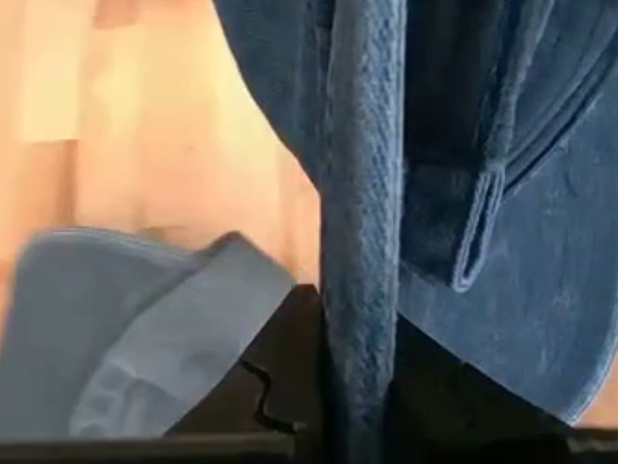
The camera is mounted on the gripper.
So how far away from us is the spot at column 576, row 294 in this picture? No need to be exact.
roughly 7 in
Which of the spot at column 136, row 301 and the spot at column 342, row 424 is at the greater distance from the camera?
the spot at column 136, row 301
does the spot at column 203, row 286 sit closer to the lens than the spot at column 97, row 117 does
Write 1 for yes and 0 for no.
1
Distance from the spot at column 25, row 12 to the spot at column 598, row 279? No need to be exact.
roughly 15 in
I'd like the distance from the camera to the spot at column 598, row 279. No need to be exact.
roughly 7 in
Say how far the spot at column 136, row 301 is from the spot at column 203, row 286. No need to be exact.
roughly 2 in
Report the depth value at the spot at column 25, row 12. No need to be exact.
roughly 15 in
